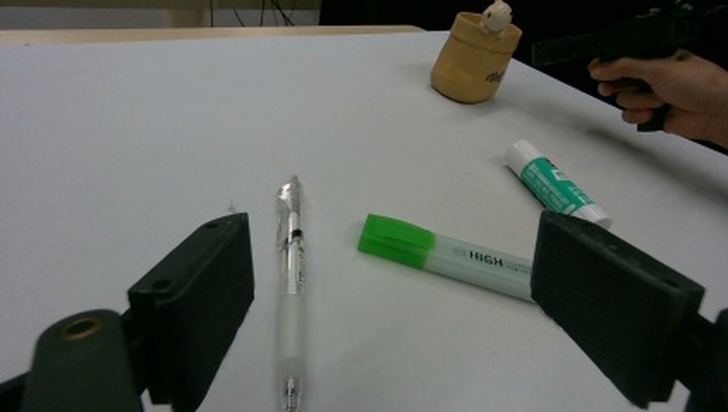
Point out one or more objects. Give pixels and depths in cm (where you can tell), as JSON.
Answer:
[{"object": "glue stick", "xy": [557, 184], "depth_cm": 27.2}, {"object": "white table", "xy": [129, 129], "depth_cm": 25.8}, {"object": "clear pen", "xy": [292, 282]}, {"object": "green highlighter", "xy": [445, 256], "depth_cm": 20.6}, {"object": "tan cup", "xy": [476, 57], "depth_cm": 38.3}]

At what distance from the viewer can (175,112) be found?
0.286 meters

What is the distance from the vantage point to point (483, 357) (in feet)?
0.581

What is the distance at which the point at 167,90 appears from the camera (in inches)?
12.19

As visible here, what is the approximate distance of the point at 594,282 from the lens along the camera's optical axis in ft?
0.259

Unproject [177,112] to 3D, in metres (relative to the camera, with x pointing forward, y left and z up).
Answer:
(0.287, 0.143, 0.072)

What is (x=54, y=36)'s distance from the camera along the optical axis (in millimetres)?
392

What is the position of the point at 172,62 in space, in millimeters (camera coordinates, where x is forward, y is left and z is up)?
(351, 180, 135)

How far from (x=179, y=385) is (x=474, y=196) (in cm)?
24.7

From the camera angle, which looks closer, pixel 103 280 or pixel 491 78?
pixel 103 280

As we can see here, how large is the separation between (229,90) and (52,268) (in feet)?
0.695

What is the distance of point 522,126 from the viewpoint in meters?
0.401

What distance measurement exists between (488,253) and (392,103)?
214 mm

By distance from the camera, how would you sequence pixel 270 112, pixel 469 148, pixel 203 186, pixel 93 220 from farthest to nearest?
1. pixel 469 148
2. pixel 270 112
3. pixel 203 186
4. pixel 93 220

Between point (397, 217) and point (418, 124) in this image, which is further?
point (418, 124)

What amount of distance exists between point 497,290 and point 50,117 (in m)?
0.310

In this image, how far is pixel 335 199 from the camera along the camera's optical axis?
0.244 meters

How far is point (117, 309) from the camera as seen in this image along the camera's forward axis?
15.8cm
